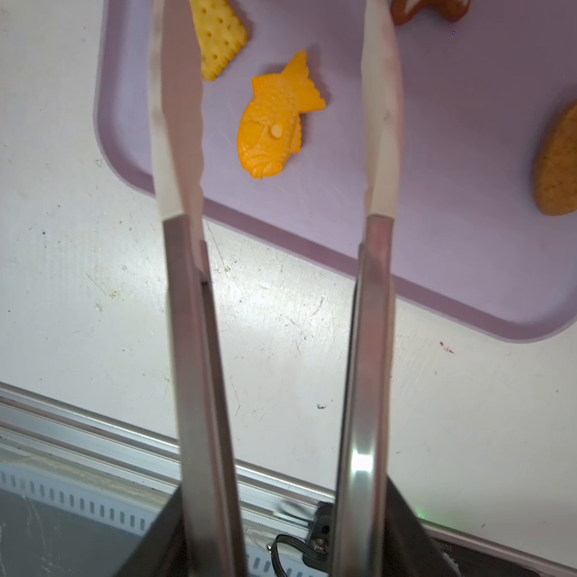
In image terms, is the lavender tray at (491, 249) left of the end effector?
nope
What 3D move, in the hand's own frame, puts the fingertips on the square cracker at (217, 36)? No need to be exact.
4 cm left, 12 cm up, 15 cm forward
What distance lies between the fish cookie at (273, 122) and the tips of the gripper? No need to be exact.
16 cm
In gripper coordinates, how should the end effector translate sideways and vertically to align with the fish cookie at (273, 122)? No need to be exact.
1 cm left, 8 cm up
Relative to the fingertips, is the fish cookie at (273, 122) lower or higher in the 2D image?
higher
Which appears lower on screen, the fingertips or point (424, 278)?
the fingertips
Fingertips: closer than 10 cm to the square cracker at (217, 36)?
nope
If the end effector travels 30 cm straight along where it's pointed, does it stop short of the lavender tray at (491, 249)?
nope
